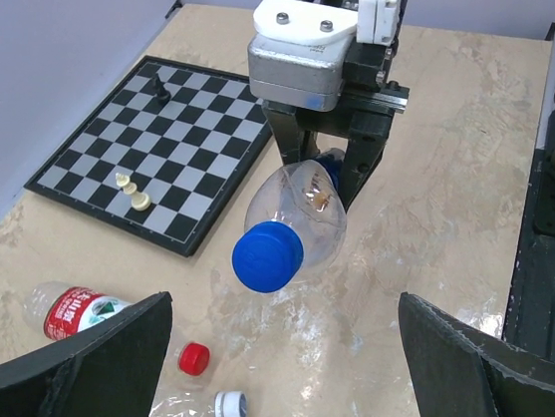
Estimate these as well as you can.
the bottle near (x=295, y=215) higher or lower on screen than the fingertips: higher
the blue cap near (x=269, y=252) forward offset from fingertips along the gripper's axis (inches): 1.7
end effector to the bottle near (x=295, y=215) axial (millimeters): 84
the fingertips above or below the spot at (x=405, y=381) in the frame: above
